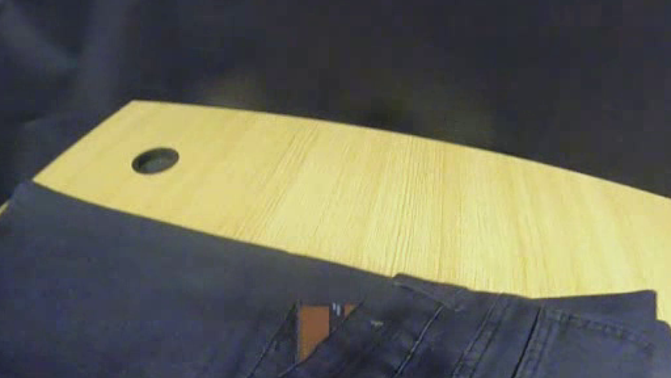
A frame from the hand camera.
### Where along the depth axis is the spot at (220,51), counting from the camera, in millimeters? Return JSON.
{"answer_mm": 533}

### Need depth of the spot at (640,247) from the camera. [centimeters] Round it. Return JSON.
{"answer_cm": 39}

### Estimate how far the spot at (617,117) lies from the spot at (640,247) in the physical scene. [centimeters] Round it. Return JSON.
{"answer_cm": 18}

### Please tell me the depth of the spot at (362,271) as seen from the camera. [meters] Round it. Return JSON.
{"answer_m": 0.32}

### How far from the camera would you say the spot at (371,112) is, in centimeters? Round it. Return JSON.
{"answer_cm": 53}

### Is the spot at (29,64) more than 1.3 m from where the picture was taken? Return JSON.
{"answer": false}

